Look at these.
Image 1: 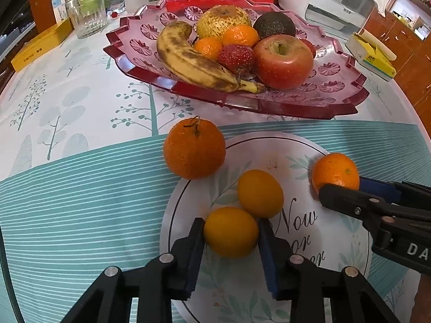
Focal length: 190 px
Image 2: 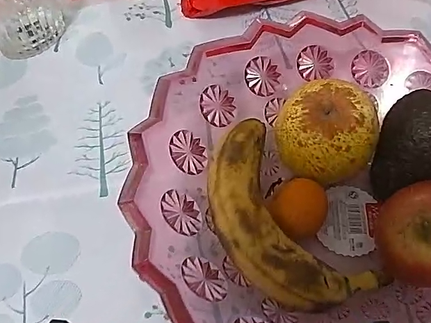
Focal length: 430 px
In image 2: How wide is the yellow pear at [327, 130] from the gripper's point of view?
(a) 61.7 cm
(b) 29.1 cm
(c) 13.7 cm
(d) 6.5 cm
d
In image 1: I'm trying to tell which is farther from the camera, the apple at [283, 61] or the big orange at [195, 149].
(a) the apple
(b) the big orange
a
